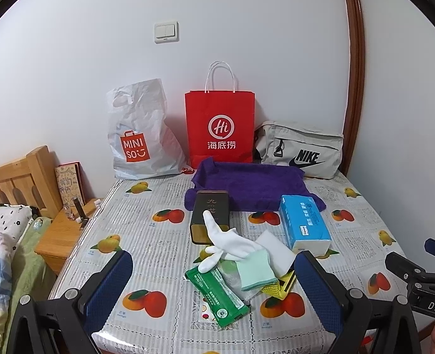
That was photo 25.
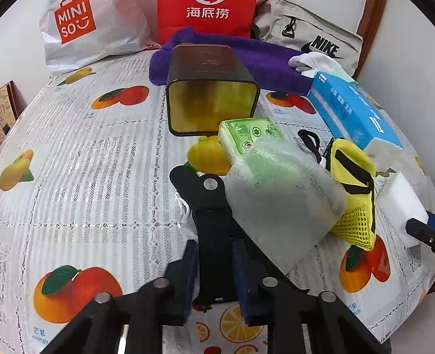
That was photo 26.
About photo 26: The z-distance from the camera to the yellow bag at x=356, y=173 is 164 millimetres.
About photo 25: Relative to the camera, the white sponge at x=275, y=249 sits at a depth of 314 millimetres.
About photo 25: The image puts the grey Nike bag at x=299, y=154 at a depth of 639 millimetres.
